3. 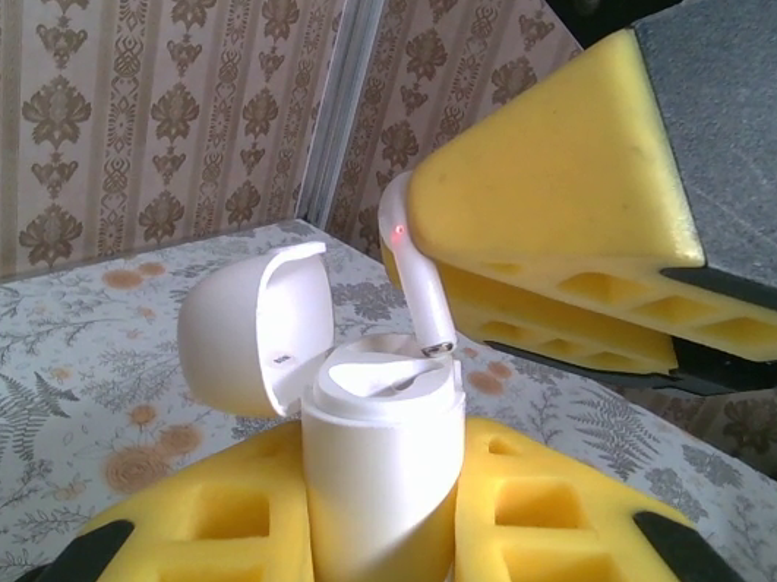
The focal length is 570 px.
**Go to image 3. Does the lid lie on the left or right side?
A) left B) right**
A

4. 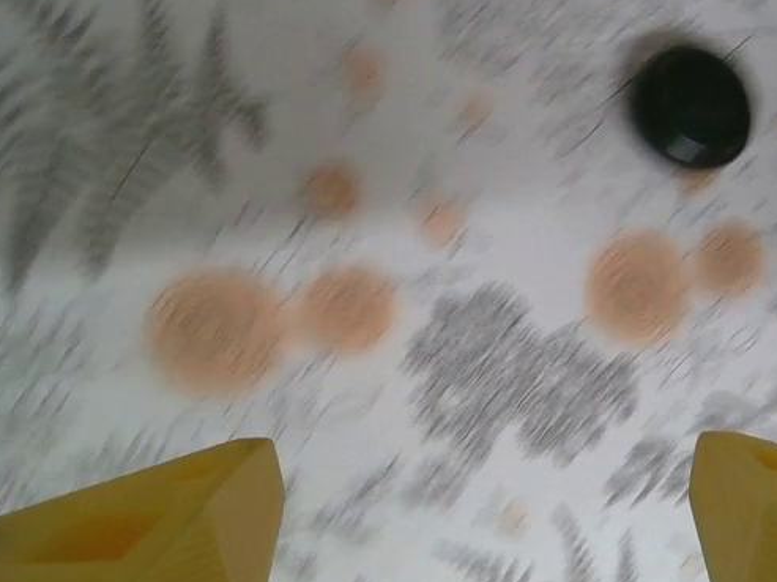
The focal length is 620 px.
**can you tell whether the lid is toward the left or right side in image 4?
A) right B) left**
A

